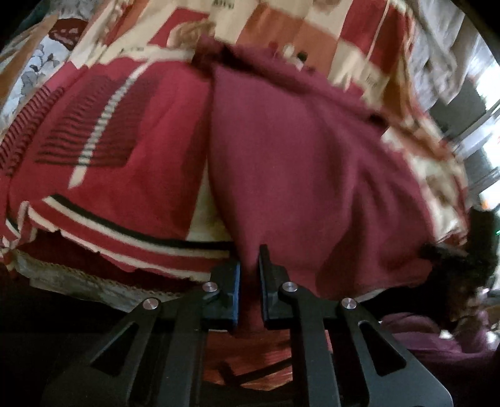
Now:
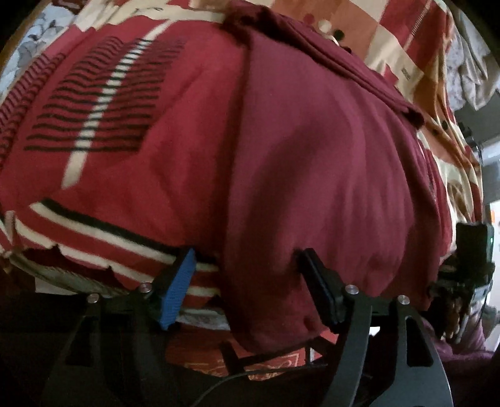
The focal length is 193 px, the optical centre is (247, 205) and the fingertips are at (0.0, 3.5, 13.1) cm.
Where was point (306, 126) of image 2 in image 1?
[266, 141]
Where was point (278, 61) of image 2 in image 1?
[239, 89]
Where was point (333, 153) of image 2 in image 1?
[294, 161]
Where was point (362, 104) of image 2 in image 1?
[320, 116]
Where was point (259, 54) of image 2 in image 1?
[222, 86]
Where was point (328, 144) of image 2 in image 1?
[288, 154]
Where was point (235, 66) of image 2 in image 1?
[202, 97]
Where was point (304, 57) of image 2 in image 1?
[264, 82]
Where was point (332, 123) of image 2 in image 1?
[292, 136]
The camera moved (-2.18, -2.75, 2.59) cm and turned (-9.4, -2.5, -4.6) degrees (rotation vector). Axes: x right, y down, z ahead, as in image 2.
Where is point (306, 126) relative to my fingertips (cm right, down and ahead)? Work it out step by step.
Same point in image 1: (266, 141)
Lens distortion: too large to triangulate
Depth by eye: about 14.1 cm
Right of the camera: about 4.8 cm
Down from the camera: about -6.3 cm
From the fingertips = (right, down, depth) - fingertips = (4.8, -6.3, 14.1) - (0.0, 3.5, 13.1) = (4.8, -9.8, 1.0) cm
Between the fingers? no
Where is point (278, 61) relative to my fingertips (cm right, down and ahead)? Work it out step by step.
Same point in image 1: (239, 89)
Lens distortion: too large to triangulate
Depth by eye: about 15.4 cm
Right of the camera: about 3.2 cm
Down from the camera: about -14.6 cm
From the fingertips = (right, down, depth) - fingertips = (3.2, -14.6, 15.4) - (0.0, 3.5, 13.1) = (3.2, -18.1, 2.3) cm
Between the fingers? no
